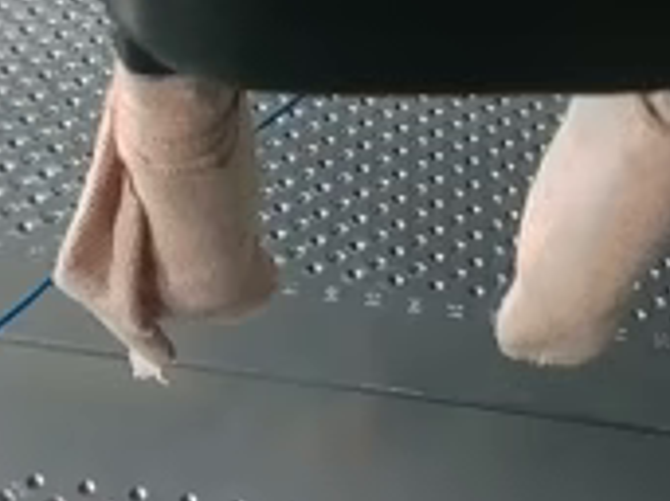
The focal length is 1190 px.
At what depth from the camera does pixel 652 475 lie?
514mm

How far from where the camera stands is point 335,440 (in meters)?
0.503

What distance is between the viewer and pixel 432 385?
1.742 feet

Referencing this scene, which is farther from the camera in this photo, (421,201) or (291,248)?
(421,201)

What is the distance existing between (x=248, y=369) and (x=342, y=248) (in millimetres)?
93

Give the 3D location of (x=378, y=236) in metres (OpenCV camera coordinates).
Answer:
(0.022, -0.007, 0.598)

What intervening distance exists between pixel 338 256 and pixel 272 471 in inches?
5.20

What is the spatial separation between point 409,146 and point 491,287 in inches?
4.31

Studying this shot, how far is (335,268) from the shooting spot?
57.5cm

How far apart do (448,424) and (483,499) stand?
3.8cm

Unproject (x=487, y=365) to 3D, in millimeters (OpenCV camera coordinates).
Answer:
(70, 53, 545)

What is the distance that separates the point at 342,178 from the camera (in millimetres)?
626

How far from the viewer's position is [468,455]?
1.663 ft

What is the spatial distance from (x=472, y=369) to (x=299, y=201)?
0.430 feet

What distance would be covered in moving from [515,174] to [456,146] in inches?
1.43

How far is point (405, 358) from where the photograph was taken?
0.540m

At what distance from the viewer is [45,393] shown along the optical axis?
1.637ft

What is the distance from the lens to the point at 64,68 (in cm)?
66.0

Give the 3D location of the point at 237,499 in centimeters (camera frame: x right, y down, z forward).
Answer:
(-3.9, 9.8, 47.6)
